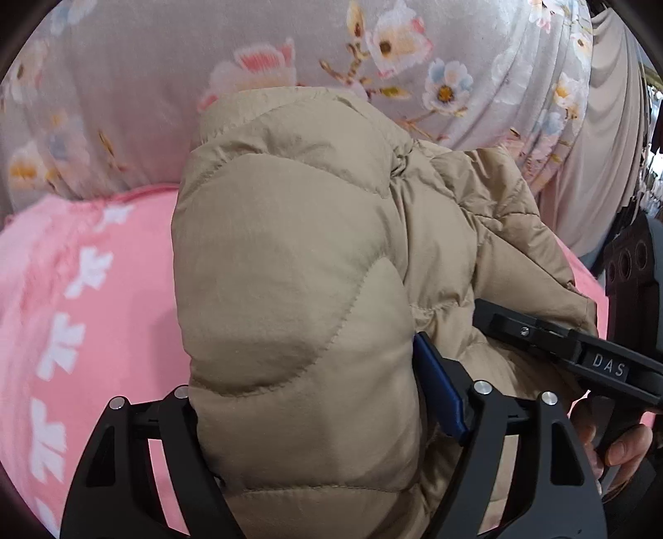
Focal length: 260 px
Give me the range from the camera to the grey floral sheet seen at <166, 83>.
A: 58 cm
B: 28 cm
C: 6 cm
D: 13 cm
B
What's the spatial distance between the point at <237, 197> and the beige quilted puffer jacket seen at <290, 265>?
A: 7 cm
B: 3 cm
B
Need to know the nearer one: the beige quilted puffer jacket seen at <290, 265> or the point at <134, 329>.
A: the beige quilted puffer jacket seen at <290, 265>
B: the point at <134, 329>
A
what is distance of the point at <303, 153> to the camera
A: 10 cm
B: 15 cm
A
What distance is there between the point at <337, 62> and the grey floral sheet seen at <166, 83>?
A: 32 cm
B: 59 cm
A
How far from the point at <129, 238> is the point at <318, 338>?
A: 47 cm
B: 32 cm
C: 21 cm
A
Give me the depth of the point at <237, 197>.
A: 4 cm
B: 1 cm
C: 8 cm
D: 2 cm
C
